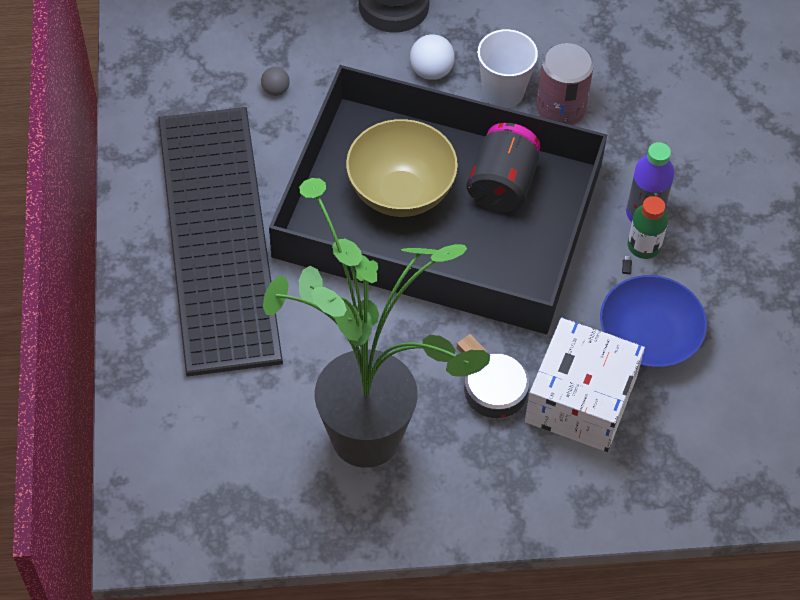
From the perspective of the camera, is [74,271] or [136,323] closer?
[136,323]

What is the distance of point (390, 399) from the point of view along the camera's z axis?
2183mm

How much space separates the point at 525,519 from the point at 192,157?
723mm

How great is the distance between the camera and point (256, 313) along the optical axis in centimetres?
236.7

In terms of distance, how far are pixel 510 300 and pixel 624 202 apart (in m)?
0.28

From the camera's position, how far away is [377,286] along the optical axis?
2.41 m

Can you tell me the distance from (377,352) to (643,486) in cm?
38.8

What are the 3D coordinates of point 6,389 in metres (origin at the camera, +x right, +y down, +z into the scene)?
(-0.683, 0.155, 3.020)

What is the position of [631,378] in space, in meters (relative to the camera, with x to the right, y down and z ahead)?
(0.299, 0.101, 2.244)

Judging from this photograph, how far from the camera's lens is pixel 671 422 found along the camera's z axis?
230.5cm

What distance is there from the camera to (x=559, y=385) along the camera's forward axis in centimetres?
223.7

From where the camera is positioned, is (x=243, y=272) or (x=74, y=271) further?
(x=74, y=271)

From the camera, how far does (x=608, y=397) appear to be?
222.9cm

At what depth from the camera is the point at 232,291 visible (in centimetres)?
238.1

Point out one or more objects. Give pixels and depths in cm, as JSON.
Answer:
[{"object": "can", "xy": [498, 387], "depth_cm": 228.8}]

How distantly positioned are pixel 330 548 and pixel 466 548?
0.565 ft

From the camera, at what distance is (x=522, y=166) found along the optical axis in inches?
95.49

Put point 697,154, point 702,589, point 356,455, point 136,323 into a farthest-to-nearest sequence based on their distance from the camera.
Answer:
point 702,589 > point 697,154 > point 136,323 > point 356,455
